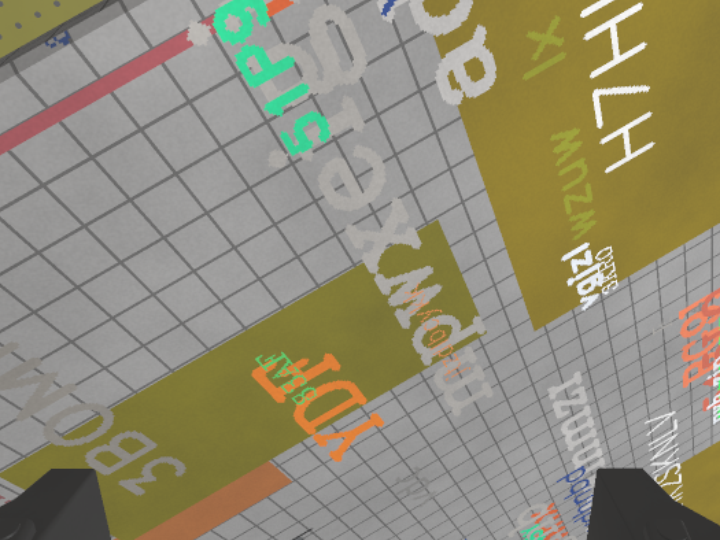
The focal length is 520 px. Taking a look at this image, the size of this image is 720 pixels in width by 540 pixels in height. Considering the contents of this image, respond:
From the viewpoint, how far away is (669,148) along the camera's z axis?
0.509ft

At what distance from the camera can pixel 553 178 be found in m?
0.148

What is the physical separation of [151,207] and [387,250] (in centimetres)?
6.1

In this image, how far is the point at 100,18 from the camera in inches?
3.88

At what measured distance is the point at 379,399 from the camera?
0.584 ft

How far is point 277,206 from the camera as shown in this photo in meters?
0.128

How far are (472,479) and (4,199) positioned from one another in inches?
7.73

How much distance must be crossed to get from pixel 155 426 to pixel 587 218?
0.475 feet

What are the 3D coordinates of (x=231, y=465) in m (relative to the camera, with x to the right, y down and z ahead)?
(-0.042, 0.064, 0.174)

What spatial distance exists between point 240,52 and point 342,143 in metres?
0.030

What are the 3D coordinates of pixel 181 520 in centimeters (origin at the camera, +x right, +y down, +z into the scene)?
(-6.0, 8.5, 18.1)

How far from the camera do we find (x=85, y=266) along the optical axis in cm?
12.3

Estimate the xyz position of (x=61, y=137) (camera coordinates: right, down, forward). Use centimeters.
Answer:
(-6.0, -2.7, 10.7)

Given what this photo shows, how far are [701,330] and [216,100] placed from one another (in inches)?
8.37

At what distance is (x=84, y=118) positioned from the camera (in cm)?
10.6

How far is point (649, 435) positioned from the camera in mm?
252

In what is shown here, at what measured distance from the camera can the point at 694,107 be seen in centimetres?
14.9
